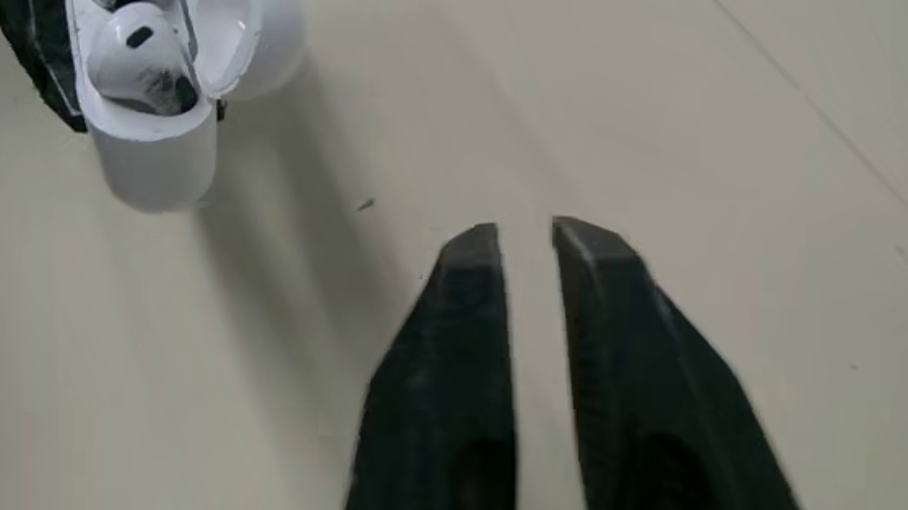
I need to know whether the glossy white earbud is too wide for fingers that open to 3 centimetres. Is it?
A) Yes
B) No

B) No

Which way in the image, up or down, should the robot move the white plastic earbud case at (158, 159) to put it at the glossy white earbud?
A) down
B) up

B) up

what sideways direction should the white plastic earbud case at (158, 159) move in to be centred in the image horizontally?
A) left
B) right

B) right

